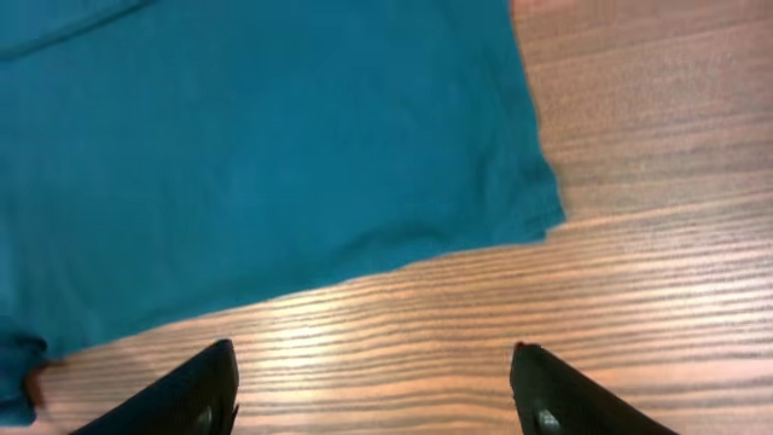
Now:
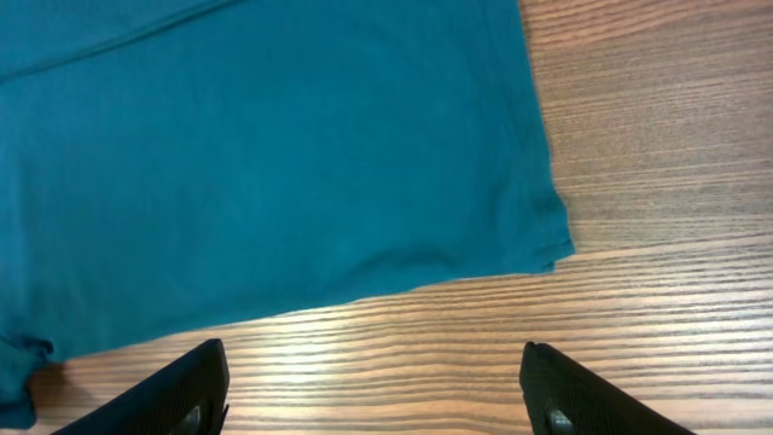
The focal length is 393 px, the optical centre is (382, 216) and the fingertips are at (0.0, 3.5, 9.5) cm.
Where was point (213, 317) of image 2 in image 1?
[205, 305]
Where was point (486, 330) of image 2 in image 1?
[479, 304]
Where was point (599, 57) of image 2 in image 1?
[585, 15]
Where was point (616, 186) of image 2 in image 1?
[606, 151]
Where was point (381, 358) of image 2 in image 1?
[376, 338]
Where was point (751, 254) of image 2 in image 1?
[745, 213]
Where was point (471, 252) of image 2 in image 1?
[460, 226]
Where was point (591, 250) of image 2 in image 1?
[583, 218]
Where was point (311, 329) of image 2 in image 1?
[304, 312]
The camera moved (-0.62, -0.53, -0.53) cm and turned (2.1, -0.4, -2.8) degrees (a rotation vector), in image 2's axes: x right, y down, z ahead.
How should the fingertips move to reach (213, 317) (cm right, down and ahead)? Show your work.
In image 1: (205, 305)
Lens distortion: small
Without the rotation = (205, 305) rotated by (-2.1, 0.4, 2.8) degrees = (202, 311)
Parallax in x = 202 - 213 = -11 px
Pixels from centre = 202 - 382 = -180 px
Depth = (focal length · move right - pixels from centre · move ahead) / parallax = (393 · (-0.62) - (-180) · (-0.53)) / (-11) = (-243.66 - 95.4) / (-11) = -339.06 / (-11) = 30.8 cm
Right of the camera ≈ -13.4 cm
Down from the camera ≈ 8.0 cm
Offset = (right, down, depth) - fingertips = (-13.4, 8.0, 30.8) - (0.0, 3.5, 9.5) = (-13.4, 4.5, 21.3) cm
Would the fingertips close on that exact spot? no
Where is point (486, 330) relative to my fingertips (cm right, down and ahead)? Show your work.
In image 1: (479, 304)
Lens distortion: small
Without the rotation = (479, 304) rotated by (-2.1, 0.4, 2.8) degrees = (478, 324)
Parallax in x = 478 - 486 = -8 px, too small to triangulate
Depth by eye ≈ 26.3 cm
Right of the camera = (x - centre x) · depth / focal length = (486 - 382) · 26.3 / 393 = 7.0 cm
Down from the camera = (y - centre y) · depth / focal length = (330 - 216) · 26.3 / 393 = 7.6 cm
Offset = (right, down, depth) - fingertips = (7.0, 7.6, 26.3) - (0.0, 3.5, 9.5) = (7.0, 4.1, 16.8) cm
Would the fingertips close on that exact spot? no
